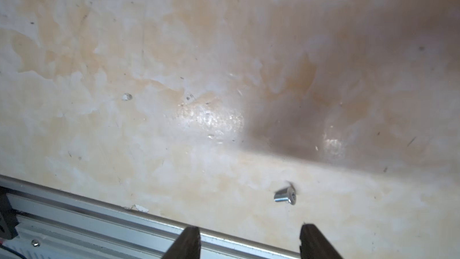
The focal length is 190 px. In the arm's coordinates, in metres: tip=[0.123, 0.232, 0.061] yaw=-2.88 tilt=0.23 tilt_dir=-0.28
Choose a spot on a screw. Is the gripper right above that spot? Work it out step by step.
Screw: pixel (285, 194)
Spot straight below the gripper: (262, 176)
Gap right in the image ≈ 0.018 m
Gap up in the image ≈ -0.012 m
Image right, in the arm's axes = (cos(yaw), sin(yaw)) = (cos(-2.88), sin(-2.88)) = (-0.966, -0.259)
Image up, in the arm's axes = (-sin(yaw), cos(yaw)) = (0.259, -0.966)
Move = gap right × image right + gap up × image up = 0.018 × (-0.966, -0.259) + (-0.012) × (0.259, -0.966) = (-0.020, 0.007) m
New position = tip + move = (0.123, 0.232) + (-0.020, 0.007) = (0.103, 0.239) m
Length of the move = √((-0.020)² + 0.007²) = 0.021 m
Lined up (within 0.02 m)? 0.021 ≥ 0.02, so no
